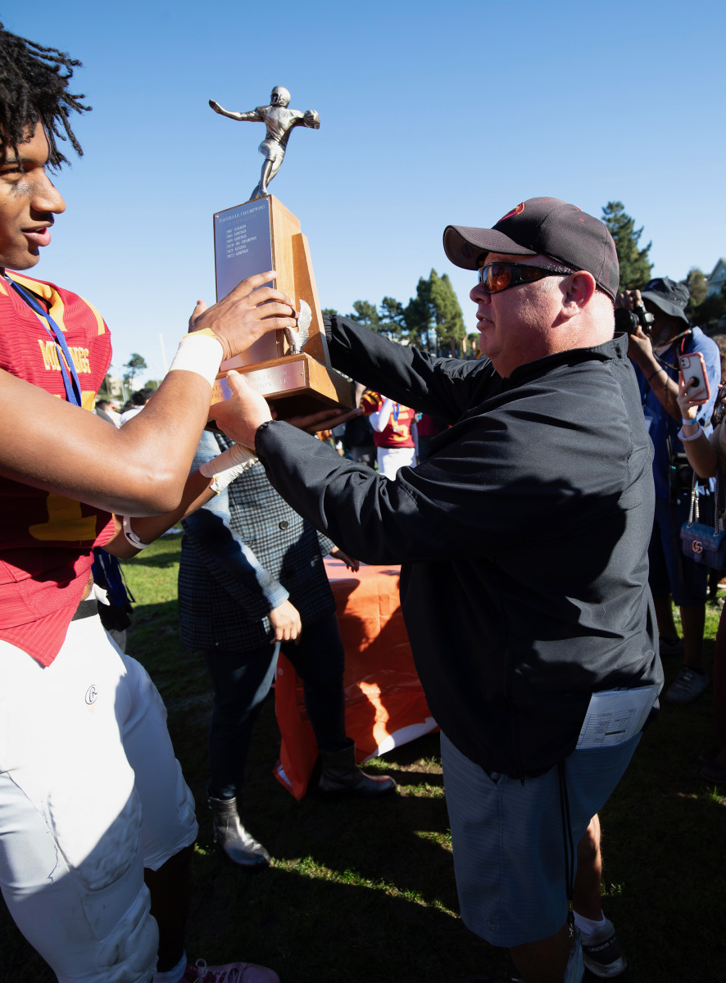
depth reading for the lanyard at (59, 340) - 970 mm.
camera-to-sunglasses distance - 1028 mm.
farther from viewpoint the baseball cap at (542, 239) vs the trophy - The trophy.
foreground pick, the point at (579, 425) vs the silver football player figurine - The point at (579, 425).
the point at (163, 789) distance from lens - 1113 mm.
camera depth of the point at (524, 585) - 969 mm.
